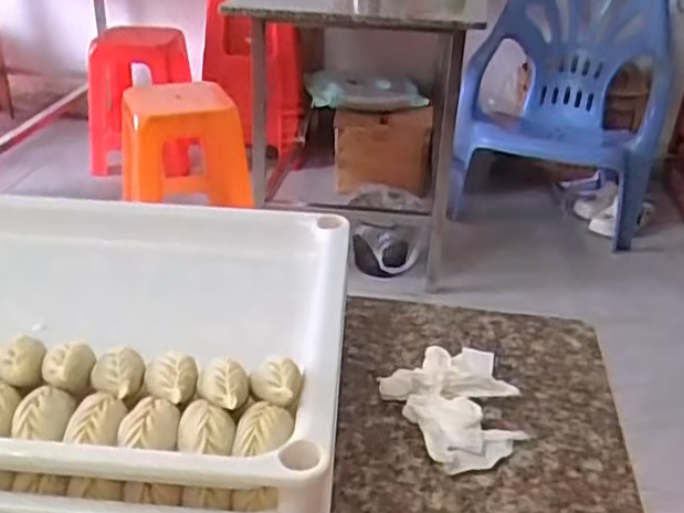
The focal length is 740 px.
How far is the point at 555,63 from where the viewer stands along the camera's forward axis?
8.013 feet

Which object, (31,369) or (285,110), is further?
(285,110)

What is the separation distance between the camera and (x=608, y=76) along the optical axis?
2479 millimetres

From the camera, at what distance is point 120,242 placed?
0.548 meters

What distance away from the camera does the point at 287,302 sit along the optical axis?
1.658ft

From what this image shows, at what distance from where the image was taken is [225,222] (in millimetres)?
554

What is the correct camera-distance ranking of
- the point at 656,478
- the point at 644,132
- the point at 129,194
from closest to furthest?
the point at 656,478 → the point at 129,194 → the point at 644,132

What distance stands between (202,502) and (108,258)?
23.4 centimetres

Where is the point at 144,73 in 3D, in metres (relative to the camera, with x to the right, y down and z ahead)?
(-0.663, -0.613, 2.461)

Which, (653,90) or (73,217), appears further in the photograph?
(653,90)

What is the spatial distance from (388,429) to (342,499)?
0.064 m

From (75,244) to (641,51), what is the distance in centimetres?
239.9

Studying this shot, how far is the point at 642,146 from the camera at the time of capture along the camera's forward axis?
2.218 meters

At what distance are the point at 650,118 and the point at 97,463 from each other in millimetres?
2268

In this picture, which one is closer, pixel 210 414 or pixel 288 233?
pixel 210 414

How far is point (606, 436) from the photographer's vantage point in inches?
18.96

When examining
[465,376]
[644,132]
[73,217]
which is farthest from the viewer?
[644,132]

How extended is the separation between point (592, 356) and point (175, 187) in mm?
1821

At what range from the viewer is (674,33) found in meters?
2.454

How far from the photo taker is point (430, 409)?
464 millimetres

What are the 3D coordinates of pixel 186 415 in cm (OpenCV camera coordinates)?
(-7.9, 8.0, 37.3)

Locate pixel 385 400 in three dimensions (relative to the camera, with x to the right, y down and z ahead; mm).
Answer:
(28, 95, 493)

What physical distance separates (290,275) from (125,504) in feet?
0.712
